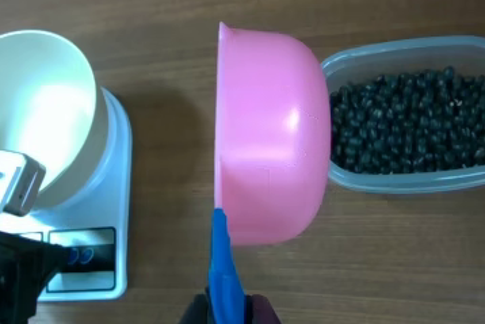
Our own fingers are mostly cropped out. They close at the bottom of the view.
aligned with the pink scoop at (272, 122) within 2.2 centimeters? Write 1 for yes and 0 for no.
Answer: 0
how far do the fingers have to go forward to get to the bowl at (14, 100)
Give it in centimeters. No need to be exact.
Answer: 34 centimeters from the fingertips.
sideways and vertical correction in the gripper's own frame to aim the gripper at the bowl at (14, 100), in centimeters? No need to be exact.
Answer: It's 22 centimeters to the left and 6 centimeters down.
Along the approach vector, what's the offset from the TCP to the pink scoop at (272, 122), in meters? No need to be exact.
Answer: I'd say 0.03 meters.
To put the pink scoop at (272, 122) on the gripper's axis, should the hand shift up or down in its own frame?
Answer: It's up.
